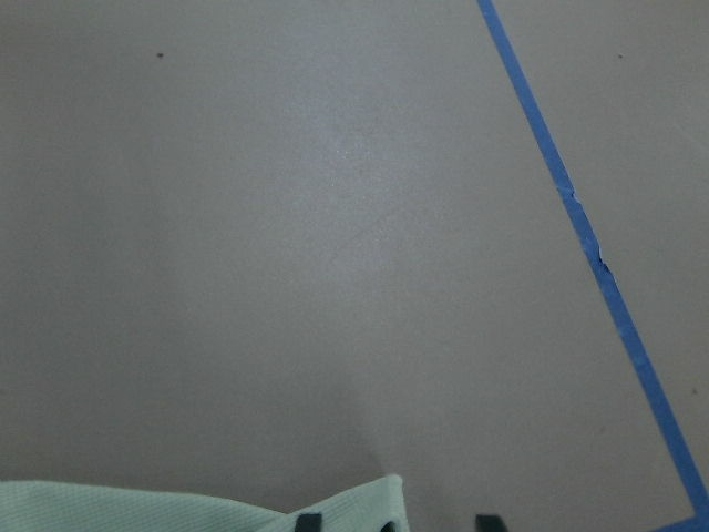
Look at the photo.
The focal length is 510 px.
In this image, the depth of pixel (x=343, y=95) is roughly 31.2cm.
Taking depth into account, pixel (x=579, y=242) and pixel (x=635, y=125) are 9.4cm apart.
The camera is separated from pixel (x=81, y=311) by 25.5cm.
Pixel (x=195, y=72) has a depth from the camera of 31.1cm.
